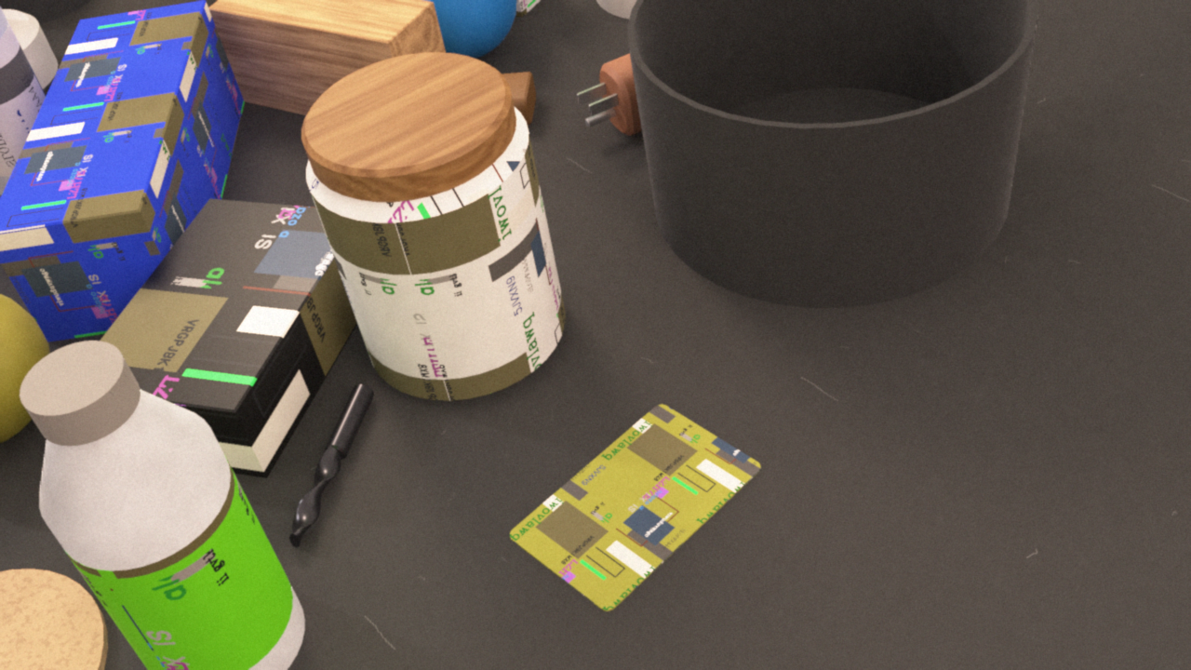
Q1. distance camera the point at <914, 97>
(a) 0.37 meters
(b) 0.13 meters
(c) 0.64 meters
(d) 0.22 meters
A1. (c) 0.64 meters

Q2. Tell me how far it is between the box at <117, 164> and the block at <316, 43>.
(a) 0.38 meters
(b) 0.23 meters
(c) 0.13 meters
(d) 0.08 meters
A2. (c) 0.13 meters

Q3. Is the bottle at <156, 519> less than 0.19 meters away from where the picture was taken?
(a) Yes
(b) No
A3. (b) No

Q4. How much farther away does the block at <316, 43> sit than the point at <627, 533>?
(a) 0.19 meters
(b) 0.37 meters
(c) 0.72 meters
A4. (a) 0.19 meters

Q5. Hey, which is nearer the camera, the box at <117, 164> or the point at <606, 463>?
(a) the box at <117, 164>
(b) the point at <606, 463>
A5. (b) the point at <606, 463>

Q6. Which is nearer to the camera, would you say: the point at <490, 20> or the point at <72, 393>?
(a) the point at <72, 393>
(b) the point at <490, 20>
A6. (a) the point at <72, 393>

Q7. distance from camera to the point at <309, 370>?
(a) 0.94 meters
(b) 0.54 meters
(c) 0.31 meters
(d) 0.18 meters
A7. (b) 0.54 meters

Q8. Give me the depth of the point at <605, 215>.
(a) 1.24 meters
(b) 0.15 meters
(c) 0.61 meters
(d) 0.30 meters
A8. (c) 0.61 meters

